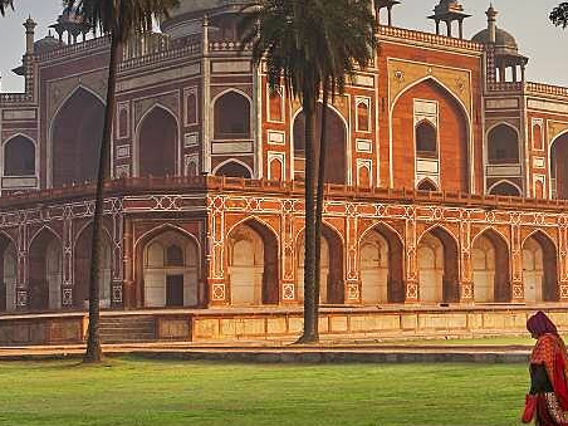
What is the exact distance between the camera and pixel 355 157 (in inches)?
2311

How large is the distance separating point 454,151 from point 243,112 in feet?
40.5

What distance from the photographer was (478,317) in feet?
145

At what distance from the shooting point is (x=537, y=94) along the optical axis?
66312mm

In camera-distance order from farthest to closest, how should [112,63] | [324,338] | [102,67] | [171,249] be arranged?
[102,67] > [171,249] > [324,338] > [112,63]

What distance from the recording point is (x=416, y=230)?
2103 inches

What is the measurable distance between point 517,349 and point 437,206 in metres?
28.3

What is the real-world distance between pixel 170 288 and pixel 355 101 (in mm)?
14636

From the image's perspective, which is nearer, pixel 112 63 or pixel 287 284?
pixel 112 63

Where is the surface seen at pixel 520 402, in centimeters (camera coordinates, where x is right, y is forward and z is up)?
(283, 1583, -227)

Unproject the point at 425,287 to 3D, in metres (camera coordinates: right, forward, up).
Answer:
(5.82, 54.71, -3.06)

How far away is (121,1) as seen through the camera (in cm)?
3060

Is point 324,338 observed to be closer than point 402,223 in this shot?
Yes

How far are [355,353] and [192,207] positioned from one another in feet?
70.9

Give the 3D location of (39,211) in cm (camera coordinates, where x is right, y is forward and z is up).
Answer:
(-928, 5163, 7)

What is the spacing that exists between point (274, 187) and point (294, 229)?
1782mm

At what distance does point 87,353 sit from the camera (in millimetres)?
29944

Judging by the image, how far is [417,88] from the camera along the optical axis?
6253cm

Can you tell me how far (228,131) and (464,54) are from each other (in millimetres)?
14220

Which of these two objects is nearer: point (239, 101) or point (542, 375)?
point (542, 375)

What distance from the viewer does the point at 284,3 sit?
36.7 metres

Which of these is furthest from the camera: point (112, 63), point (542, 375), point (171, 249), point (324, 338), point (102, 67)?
point (102, 67)

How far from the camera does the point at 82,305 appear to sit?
162 ft
